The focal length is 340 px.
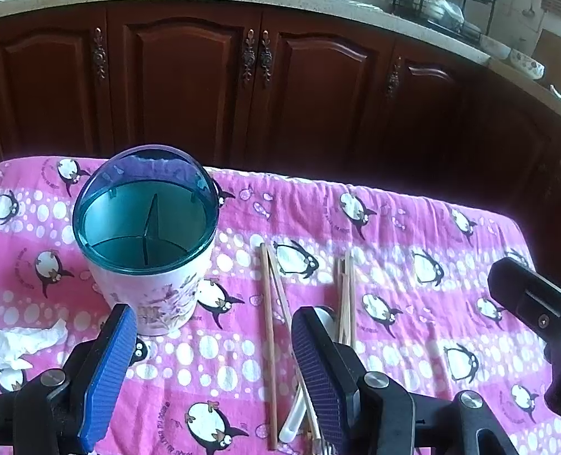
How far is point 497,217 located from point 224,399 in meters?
0.516

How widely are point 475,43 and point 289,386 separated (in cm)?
154.6

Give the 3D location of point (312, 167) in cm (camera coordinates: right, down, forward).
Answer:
(10.8, -19.7, 111.8)

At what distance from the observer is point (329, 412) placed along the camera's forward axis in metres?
0.082

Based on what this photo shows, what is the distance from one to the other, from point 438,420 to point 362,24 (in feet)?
3.214

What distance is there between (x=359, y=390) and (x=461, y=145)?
4.103 feet

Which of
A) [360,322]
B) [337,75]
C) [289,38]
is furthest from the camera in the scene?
[337,75]

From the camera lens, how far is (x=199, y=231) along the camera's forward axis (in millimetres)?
280

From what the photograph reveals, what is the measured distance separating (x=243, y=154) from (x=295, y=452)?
90.5 centimetres

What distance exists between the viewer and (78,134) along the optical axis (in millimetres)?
861

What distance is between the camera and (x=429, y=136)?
3.637 ft

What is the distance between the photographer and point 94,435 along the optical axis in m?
0.061

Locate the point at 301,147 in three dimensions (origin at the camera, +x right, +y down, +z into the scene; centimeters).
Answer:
(7.2, -24.9, 106.1)

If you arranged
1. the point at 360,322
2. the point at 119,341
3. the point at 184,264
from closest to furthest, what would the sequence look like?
1. the point at 119,341
2. the point at 184,264
3. the point at 360,322

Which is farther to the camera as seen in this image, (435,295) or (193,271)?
(435,295)

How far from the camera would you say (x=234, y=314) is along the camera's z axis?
340 mm

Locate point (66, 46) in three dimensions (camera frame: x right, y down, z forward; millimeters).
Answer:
(-537, -490, 680)

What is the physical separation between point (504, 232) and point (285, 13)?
713mm

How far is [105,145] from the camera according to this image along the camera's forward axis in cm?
91.1

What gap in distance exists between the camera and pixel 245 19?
0.759m

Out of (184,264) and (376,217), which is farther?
(376,217)

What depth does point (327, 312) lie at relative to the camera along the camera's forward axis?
357 mm

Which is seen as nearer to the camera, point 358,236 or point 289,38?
point 358,236
